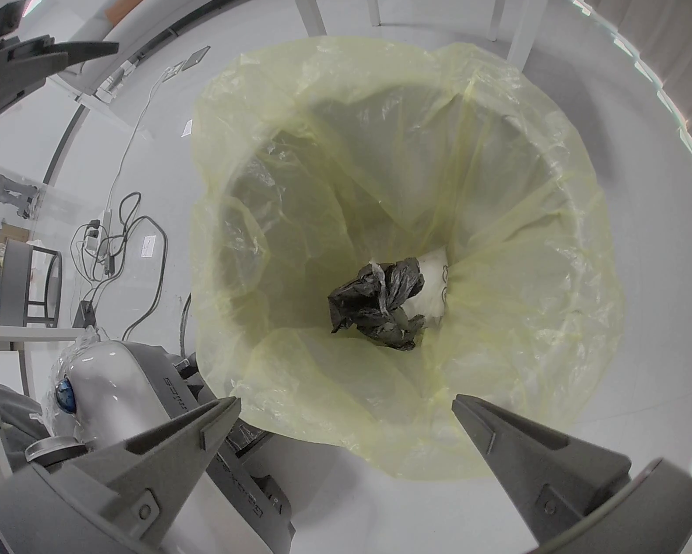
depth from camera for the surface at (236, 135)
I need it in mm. Around 130 mm.
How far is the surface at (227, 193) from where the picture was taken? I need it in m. Roughly 0.132 m.
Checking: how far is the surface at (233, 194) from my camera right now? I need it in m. It's about 0.134 m away.
